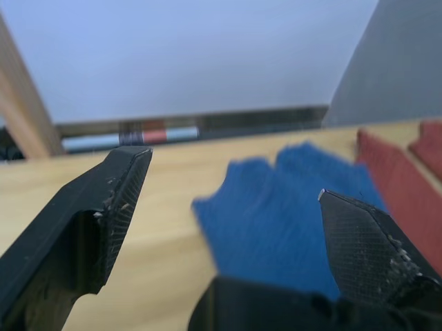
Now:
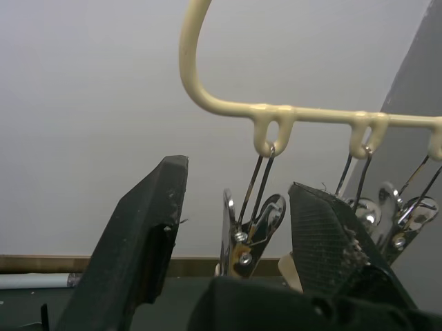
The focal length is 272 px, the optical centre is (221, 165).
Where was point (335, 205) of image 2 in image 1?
on the gripper
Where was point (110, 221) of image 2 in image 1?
on the gripper
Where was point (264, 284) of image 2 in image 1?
on the gripper
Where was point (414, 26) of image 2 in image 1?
out of view
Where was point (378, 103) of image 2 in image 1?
out of view
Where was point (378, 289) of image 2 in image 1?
on the gripper
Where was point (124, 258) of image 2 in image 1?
on the gripper
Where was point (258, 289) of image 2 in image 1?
on the gripper
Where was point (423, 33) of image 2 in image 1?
out of view
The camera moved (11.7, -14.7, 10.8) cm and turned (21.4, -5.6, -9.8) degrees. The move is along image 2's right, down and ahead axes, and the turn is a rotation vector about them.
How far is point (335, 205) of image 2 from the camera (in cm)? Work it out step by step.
In image 1: it moves with the camera, so can't triangulate
Estimated depth ≈ 8.0 cm
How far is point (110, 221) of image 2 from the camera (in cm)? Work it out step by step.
In image 1: it moves with the camera, so can't triangulate
Estimated depth ≈ 6.7 cm
